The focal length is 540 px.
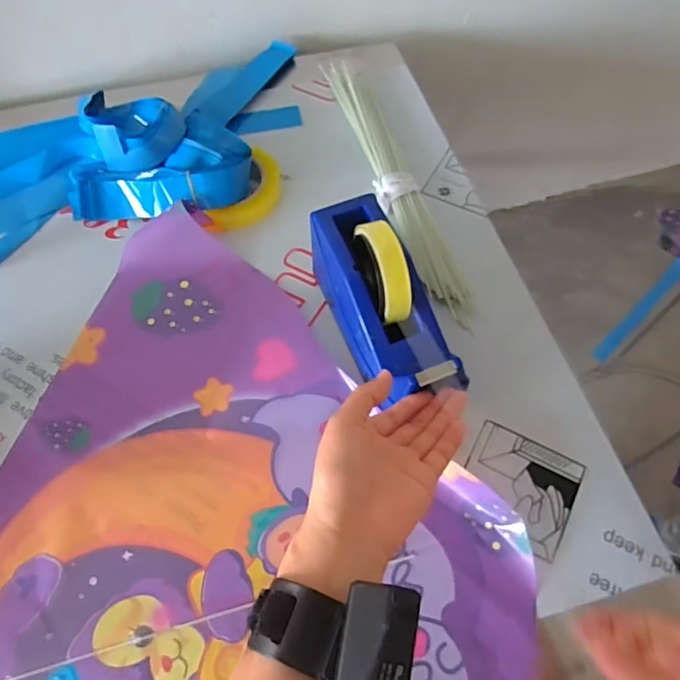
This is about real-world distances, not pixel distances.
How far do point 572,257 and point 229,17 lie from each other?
84.9 centimetres

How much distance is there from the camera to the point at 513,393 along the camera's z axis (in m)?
0.504

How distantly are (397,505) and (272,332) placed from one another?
0.853 feet

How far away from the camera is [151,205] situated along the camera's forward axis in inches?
23.52

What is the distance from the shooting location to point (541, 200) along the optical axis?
4.179ft

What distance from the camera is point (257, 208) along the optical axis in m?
0.619

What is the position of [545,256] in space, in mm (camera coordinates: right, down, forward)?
(462, -188, 1215)

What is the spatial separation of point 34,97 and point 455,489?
68.7 cm

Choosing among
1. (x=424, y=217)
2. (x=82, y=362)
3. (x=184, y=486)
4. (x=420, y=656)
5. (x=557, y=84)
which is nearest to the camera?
(x=420, y=656)

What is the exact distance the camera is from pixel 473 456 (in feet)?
1.577

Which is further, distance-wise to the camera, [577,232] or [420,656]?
[577,232]

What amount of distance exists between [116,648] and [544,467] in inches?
14.74

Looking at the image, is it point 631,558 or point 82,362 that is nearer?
point 631,558

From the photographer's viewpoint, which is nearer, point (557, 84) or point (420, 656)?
point (420, 656)

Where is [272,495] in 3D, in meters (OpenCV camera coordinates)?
(-0.057, 0.132, 0.461)

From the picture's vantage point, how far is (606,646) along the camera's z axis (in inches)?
10.94

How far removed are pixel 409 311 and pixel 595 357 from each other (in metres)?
0.771

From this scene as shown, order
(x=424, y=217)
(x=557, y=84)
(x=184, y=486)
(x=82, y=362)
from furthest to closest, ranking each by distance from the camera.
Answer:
(x=557, y=84)
(x=424, y=217)
(x=82, y=362)
(x=184, y=486)

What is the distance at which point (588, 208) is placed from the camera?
4.101 feet

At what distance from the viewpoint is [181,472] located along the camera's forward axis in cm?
47.4

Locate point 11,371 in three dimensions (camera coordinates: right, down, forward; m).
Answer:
(-0.320, 0.030, 0.527)

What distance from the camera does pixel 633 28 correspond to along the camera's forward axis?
1122 mm

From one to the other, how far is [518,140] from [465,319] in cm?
81.5
